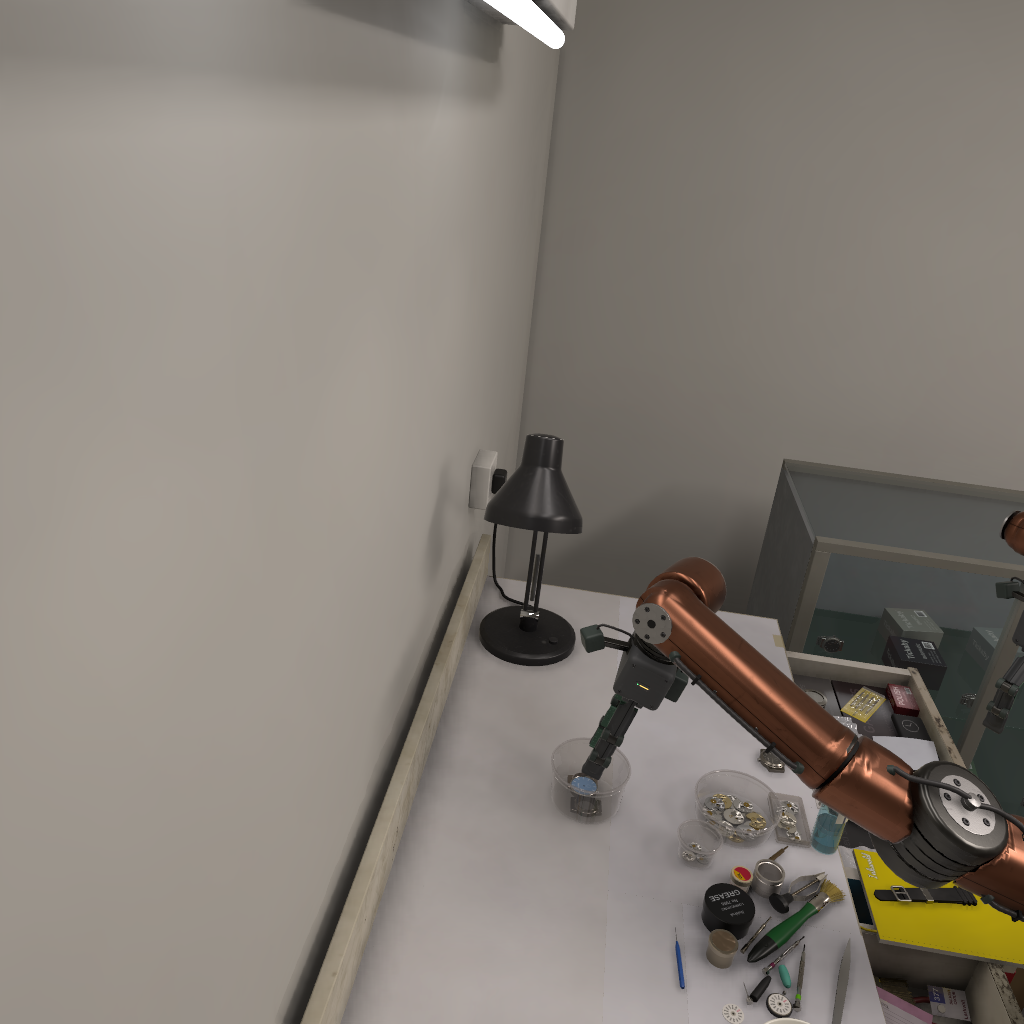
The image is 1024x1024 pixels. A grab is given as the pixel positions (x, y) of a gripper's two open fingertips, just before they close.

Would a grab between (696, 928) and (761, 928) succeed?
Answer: Yes

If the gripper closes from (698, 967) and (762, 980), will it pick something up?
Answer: No

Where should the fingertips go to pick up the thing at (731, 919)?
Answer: [[693, 924], [761, 935]]

